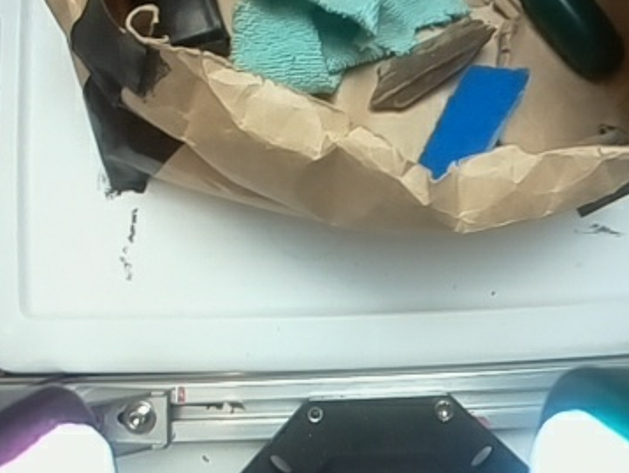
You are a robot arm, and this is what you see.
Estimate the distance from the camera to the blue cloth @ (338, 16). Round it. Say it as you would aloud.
Twenty-six centimetres.
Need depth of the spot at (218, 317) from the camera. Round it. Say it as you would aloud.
Twenty-nine centimetres.
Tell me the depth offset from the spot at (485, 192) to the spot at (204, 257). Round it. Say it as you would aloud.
Nine centimetres.
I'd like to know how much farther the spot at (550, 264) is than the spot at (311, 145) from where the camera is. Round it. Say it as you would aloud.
Ten centimetres.
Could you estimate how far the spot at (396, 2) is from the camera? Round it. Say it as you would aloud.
Twenty-eight centimetres.
